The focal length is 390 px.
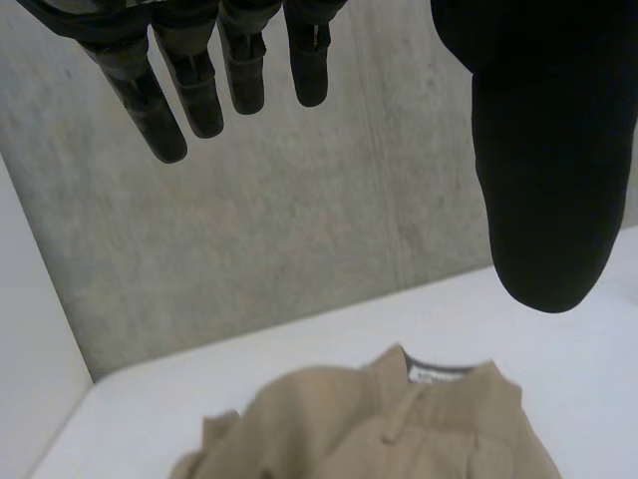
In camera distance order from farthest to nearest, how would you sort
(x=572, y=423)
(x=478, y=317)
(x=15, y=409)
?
(x=478, y=317), (x=15, y=409), (x=572, y=423)

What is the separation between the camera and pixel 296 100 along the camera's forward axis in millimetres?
628

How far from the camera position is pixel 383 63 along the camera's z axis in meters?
0.64

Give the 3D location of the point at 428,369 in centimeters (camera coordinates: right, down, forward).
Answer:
(13.1, 15.3, 47.1)

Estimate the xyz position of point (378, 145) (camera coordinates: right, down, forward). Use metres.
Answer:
(0.099, -0.166, 0.667)

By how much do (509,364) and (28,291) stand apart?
643 mm

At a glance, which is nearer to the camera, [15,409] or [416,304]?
[15,409]

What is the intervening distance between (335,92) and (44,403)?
614mm

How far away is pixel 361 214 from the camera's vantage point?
686 mm

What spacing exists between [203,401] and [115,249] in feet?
0.94

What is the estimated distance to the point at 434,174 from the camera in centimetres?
69.6

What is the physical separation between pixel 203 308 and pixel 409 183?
41.7 centimetres

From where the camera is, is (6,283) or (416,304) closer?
(6,283)

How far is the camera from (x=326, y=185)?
2.180ft

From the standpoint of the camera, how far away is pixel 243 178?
636mm

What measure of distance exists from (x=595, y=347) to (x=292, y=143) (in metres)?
0.50

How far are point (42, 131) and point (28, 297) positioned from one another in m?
0.24

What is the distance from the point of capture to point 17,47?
54.9 centimetres

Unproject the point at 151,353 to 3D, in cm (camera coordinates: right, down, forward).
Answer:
(-28.7, 18.9, 66.2)

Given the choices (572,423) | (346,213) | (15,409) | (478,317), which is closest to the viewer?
(572,423)

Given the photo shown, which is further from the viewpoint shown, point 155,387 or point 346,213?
point 346,213

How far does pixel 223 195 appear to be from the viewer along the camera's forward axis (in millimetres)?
636

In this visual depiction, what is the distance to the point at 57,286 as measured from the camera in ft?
2.02
